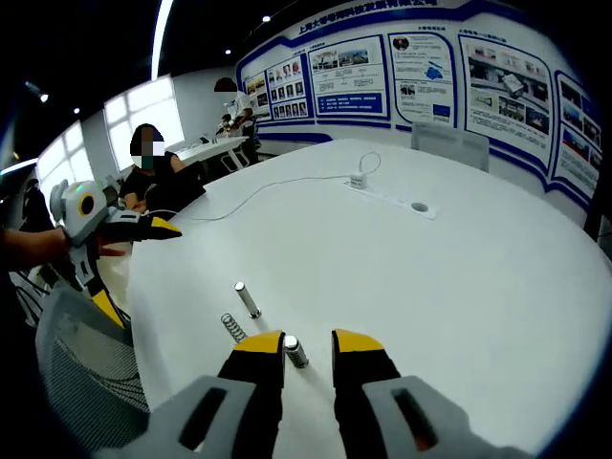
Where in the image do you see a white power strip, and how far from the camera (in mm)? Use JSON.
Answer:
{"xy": [397, 200], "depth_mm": 434}

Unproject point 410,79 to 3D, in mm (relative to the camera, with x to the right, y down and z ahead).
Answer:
(1011, -1570, 1362)

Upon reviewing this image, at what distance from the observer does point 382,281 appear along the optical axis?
0.257 m

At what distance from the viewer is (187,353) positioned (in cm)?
18.9

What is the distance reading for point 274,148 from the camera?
3.861m

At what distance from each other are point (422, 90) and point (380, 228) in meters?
1.992

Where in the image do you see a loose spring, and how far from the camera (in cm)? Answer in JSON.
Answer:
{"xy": [230, 328], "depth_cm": 21.5}

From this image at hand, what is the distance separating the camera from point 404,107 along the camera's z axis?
1.622 metres

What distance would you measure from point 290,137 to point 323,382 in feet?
12.161

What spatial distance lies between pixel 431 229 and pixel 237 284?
13.50 inches

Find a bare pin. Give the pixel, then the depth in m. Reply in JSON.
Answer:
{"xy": [247, 299], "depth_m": 0.214}

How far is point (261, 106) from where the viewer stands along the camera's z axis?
340.7 centimetres

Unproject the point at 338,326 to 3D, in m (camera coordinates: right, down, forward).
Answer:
(0.034, 0.103, 0.213)

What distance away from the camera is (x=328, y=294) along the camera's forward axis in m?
0.254

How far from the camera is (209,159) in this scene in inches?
79.73

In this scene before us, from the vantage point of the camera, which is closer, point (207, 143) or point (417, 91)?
point (417, 91)

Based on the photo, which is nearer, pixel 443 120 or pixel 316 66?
pixel 443 120

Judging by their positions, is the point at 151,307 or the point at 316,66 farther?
the point at 316,66

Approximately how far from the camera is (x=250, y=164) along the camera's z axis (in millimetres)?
2442

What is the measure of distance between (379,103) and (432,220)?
2123 millimetres
